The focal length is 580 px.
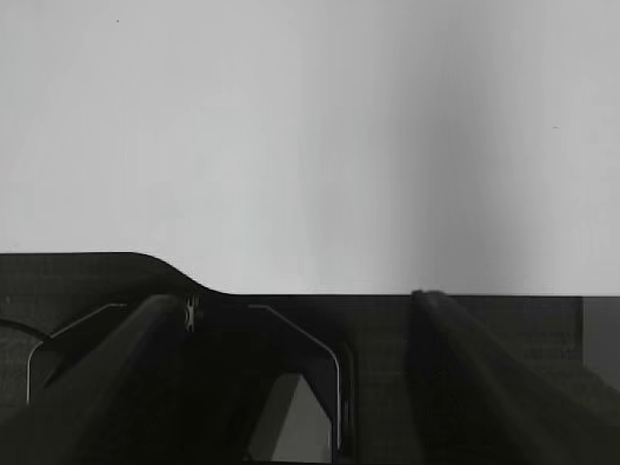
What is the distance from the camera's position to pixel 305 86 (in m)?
0.318

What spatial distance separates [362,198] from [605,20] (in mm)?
154

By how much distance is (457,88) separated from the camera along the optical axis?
31.0 centimetres

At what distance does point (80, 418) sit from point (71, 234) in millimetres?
282

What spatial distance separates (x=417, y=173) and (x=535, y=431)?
0.249 m

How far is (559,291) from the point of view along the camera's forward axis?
0.310 m

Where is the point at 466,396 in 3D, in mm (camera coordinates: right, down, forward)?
(23, 24, 87)

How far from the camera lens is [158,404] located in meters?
0.104

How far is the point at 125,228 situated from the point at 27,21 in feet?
0.438

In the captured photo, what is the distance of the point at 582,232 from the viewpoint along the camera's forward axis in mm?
307

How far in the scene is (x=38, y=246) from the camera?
1.106 ft

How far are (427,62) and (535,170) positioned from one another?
81 millimetres

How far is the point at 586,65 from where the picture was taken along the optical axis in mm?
303

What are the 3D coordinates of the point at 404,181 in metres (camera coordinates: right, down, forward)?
(0.051, -0.028, 0.315)

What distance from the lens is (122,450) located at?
0.086m

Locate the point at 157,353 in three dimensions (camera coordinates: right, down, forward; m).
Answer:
(-0.027, 0.021, 0.102)

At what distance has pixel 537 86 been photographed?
0.306 meters

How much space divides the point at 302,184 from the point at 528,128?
0.123 metres
